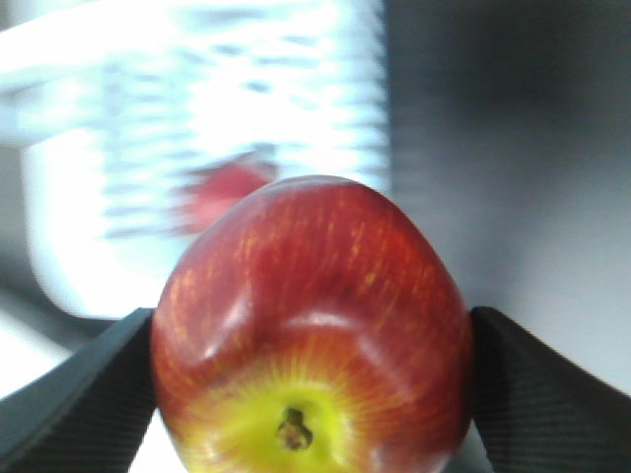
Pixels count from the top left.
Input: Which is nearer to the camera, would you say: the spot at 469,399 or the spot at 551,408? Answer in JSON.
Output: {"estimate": "spot at 551,408"}
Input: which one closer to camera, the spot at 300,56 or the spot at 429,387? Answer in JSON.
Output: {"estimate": "spot at 429,387"}
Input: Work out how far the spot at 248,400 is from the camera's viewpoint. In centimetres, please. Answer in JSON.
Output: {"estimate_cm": 9.3}
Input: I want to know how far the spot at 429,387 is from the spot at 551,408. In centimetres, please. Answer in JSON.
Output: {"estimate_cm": 2.1}
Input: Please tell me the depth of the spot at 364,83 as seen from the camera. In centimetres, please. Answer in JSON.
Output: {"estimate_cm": 32.2}
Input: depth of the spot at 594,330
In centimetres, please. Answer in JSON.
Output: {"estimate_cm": 30.1}
